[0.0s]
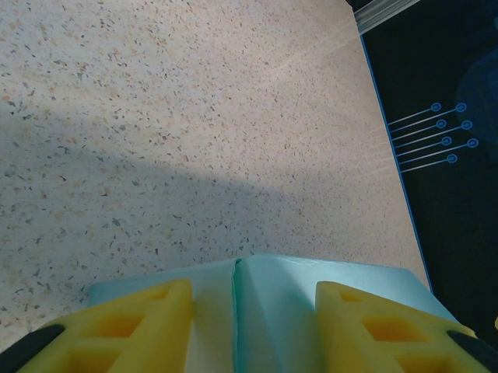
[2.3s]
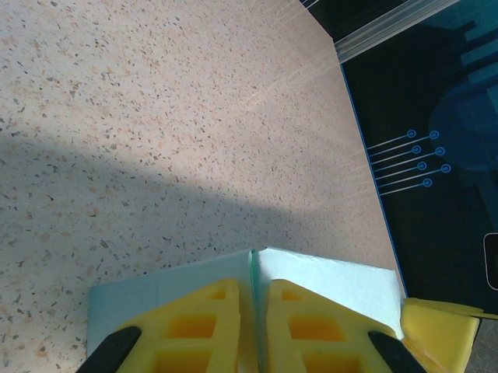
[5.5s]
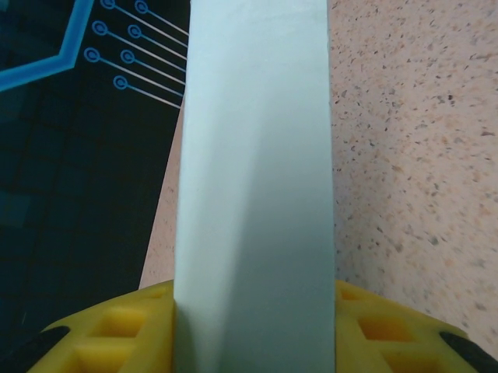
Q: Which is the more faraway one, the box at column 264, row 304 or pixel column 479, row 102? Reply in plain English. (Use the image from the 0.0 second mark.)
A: Pixel column 479, row 102 is farther.
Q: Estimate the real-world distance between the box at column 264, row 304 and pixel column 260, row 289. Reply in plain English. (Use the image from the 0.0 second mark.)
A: 4 mm
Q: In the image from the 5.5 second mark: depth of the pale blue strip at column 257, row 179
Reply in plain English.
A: Somewhere near 72 mm.
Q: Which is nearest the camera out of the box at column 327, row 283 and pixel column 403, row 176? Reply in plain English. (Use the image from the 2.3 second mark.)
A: The closer one is the box at column 327, row 283.
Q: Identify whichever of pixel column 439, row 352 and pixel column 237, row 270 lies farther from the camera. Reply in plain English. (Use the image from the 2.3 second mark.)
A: Pixel column 439, row 352 sits farther back.
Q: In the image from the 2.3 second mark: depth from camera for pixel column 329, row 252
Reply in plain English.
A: It's about 369 mm away.
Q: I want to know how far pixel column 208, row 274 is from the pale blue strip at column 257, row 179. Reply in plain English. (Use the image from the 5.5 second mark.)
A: Around 25 mm.
